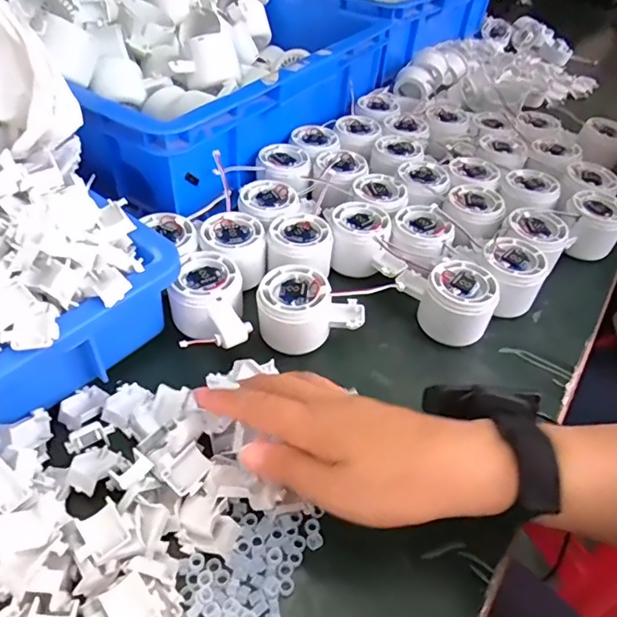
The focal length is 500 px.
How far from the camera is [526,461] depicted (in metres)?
0.257

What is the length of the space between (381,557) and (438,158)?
47.2 cm

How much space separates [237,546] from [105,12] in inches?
20.79

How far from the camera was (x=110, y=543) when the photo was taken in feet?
0.863

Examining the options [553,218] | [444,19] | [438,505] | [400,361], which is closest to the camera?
[438,505]

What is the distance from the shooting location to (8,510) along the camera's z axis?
26.0 cm

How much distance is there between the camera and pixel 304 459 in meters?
0.268

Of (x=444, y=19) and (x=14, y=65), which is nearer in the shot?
(x=14, y=65)

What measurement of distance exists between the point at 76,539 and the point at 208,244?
0.796 feet

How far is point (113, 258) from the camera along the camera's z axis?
1.117 feet

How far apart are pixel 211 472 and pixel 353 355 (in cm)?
15.5

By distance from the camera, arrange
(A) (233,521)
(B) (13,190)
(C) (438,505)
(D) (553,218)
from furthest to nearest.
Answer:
(D) (553,218) > (B) (13,190) > (A) (233,521) > (C) (438,505)

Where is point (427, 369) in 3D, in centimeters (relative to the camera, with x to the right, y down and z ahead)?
(9.8, 5.0, 41.2)

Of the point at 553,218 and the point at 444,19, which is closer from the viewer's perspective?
the point at 553,218

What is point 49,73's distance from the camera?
321 mm

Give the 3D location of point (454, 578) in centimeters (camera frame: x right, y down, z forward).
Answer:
(8.6, 16.0, 29.4)

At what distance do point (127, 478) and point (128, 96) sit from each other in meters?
0.378

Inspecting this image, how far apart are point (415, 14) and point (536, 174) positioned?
1.106 feet

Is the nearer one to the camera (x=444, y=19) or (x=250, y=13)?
(x=250, y=13)

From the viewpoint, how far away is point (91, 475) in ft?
1.021

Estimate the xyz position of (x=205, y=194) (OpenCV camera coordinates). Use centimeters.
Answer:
(-10.1, -11.1, 48.5)

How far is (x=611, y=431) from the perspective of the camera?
292mm

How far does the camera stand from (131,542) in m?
0.270
